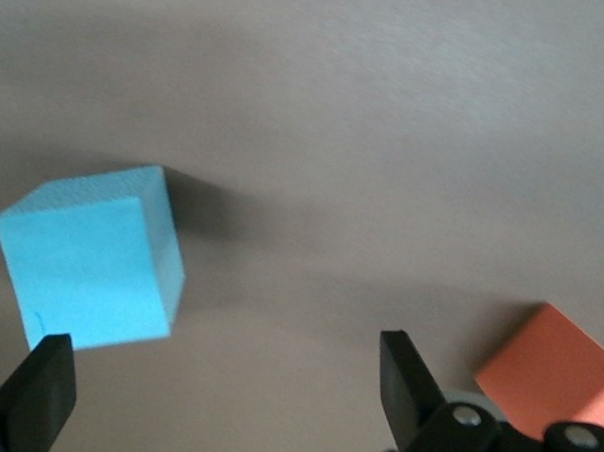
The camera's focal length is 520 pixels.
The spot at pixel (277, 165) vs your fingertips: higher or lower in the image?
higher
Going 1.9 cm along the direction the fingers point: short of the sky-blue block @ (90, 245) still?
yes
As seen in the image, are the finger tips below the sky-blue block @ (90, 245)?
yes
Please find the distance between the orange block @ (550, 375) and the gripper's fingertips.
7.1 in
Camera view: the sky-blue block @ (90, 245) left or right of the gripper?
left
